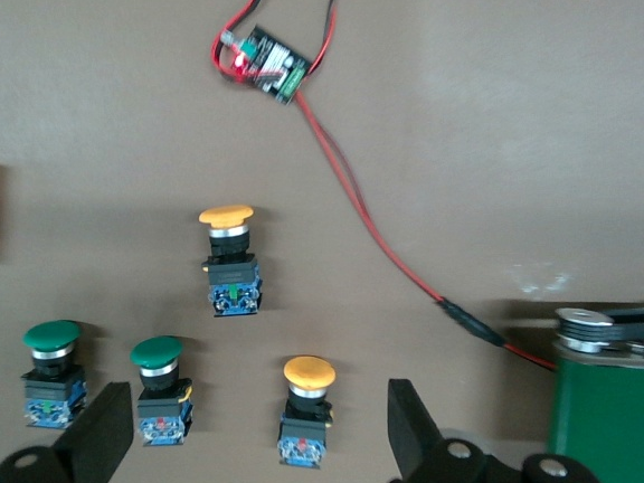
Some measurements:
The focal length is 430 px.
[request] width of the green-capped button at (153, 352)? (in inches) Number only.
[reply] 1.5
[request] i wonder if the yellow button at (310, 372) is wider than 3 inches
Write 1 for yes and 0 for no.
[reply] 0
